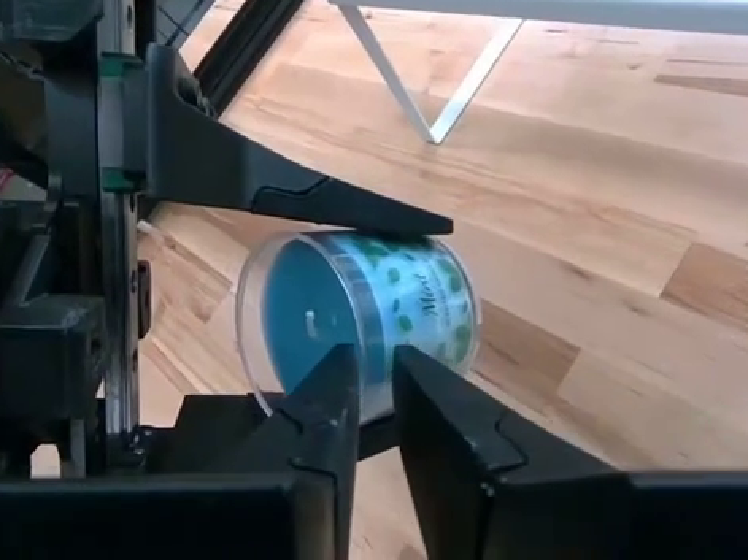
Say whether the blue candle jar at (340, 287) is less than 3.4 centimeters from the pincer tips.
Yes.
